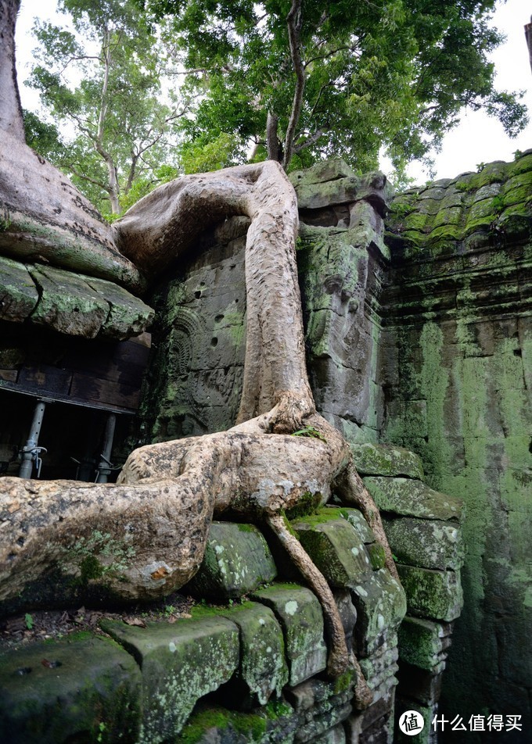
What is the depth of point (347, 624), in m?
2.13
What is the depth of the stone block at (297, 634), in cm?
184.8
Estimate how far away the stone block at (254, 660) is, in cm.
163.8
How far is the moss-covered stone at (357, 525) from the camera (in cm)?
268.8
